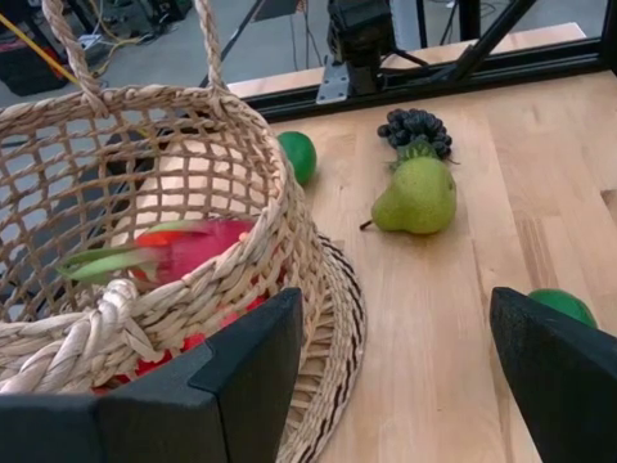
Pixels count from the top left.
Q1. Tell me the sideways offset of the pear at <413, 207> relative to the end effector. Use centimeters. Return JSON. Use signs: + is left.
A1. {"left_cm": -4.4}

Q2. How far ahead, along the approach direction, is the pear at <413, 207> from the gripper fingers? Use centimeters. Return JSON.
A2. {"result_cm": 30.9}

